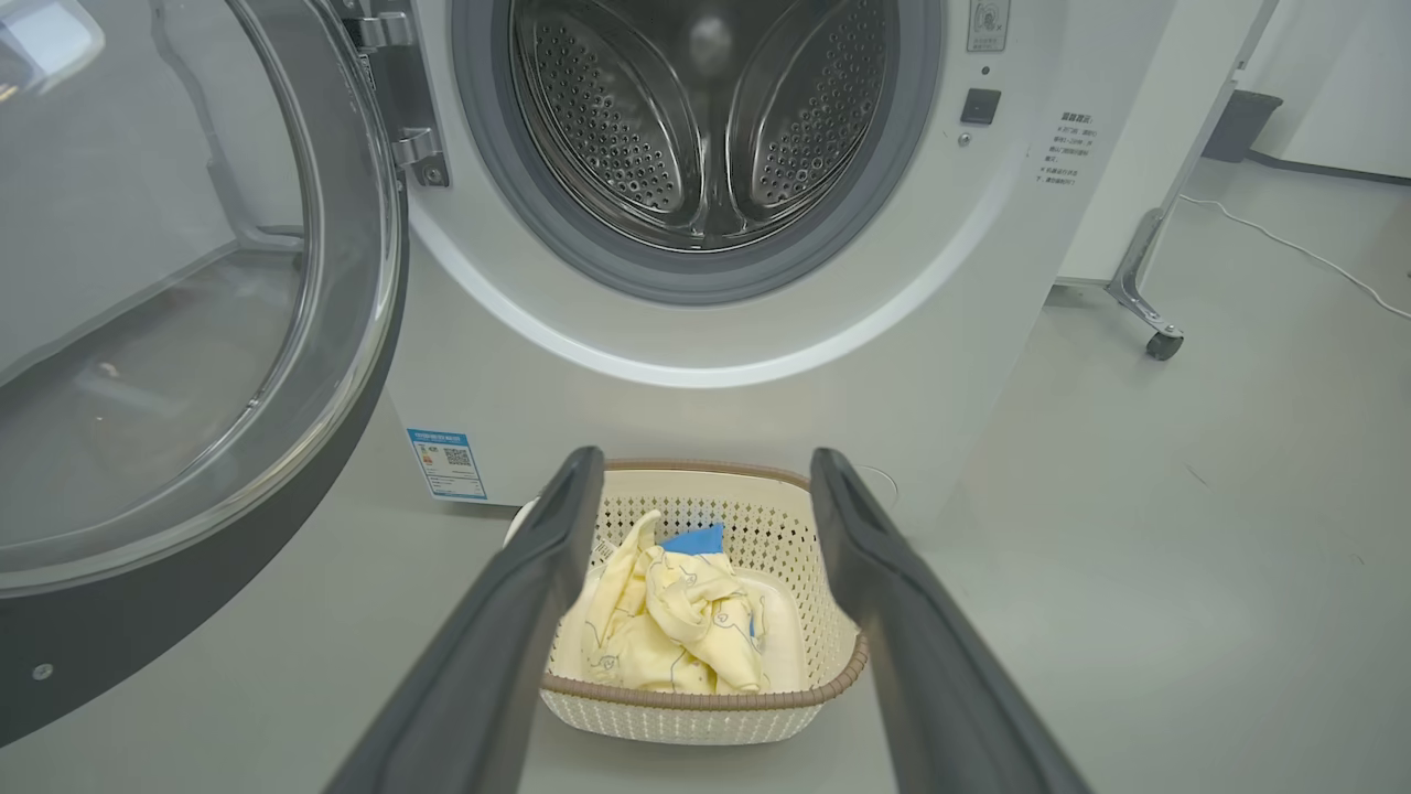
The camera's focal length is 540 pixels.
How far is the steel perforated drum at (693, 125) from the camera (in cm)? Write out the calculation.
Actual span ≈ 24.3 cm
Opposite edges: (529, 125), (869, 125)
Span in pixels = 869 - 529 = 340 px
Distance = focal length * actual span / span in pixels = 540 * 24.3 / 340 = 38.6 cm
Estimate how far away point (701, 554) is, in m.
0.539
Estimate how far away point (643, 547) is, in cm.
52.9
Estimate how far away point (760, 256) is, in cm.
43.9
